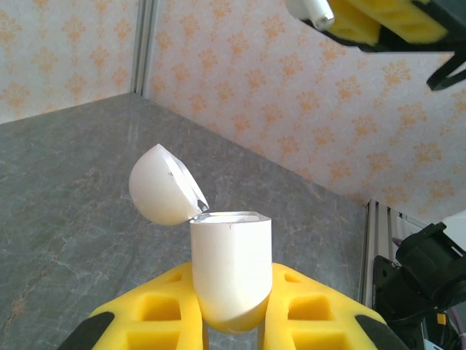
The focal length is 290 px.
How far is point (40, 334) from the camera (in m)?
0.287
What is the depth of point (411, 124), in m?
0.613
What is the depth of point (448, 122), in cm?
58.3
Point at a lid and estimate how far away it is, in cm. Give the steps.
Pixel: (167, 196)
Edge pixels: (141, 157), (184, 221)
Size in pixels = sqrt((184 - 141)^2 + (221 - 157)^2) = 77 px
Actual size ≈ 1.9 cm
Distance = focal length * actual size / size in pixels = 290 * 1.9 / 77 = 7.2 cm
